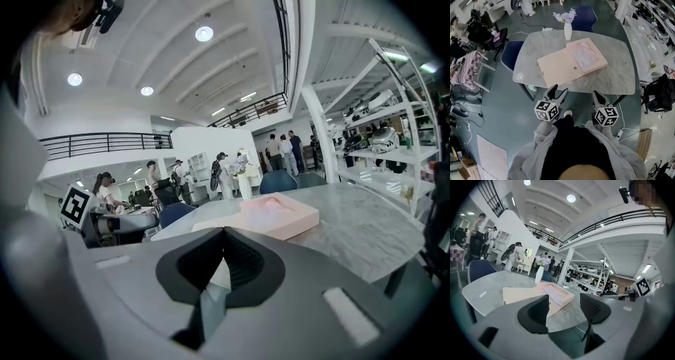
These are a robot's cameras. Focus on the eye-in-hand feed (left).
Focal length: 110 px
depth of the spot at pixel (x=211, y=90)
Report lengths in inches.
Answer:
216.1 inches.
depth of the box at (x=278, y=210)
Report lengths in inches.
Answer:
17.0 inches.
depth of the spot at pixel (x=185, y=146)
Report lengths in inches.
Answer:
185.4 inches.
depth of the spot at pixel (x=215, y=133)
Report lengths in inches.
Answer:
154.3 inches.
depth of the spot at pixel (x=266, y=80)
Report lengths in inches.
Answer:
198.6 inches.
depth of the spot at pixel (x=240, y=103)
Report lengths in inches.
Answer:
263.1 inches.
